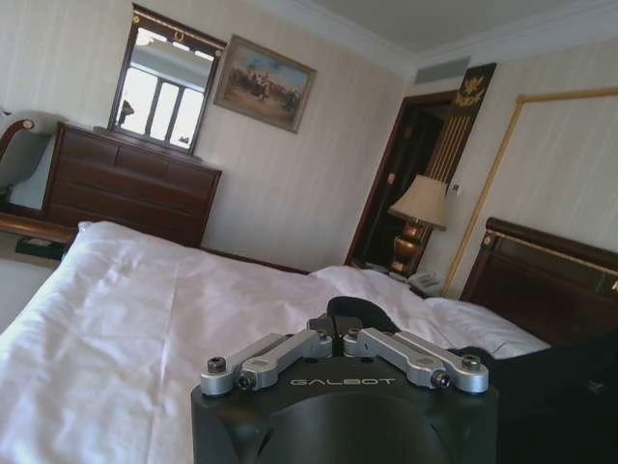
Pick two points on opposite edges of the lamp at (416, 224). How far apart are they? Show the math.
Real span ≈ 56.6 cm
Endpoints: (415, 255), (419, 175)
Span in the image = √((419 - 415)² + (255 - 175)²) = 80 px
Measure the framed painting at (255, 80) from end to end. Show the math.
Real span ≈ 77.0 cm
Endpoints: (223, 68), (306, 99)
Span in the image = √((306 - 223)² + (99 - 68)²) = 89 px
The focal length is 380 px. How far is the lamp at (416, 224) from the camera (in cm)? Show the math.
Depth = focal length · real span / span in the image = 380 · 56.6 / 80 = 268.9 cm
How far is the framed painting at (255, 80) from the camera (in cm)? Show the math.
Depth = focal length · real span / span in the image = 380 · 77.0 / 89 = 328.8 cm
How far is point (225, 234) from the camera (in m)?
3.598
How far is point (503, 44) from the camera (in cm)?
266.4
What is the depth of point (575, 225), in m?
1.896
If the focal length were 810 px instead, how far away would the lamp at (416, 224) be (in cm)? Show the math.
Depth = focal length · real span / span in the image = 810 · 56.6 / 80 = 573.1 cm
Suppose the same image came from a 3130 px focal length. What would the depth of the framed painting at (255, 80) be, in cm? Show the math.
Depth = focal length · real span / span in the image = 3130 · 77.0 / 89 = 2708.0 cm
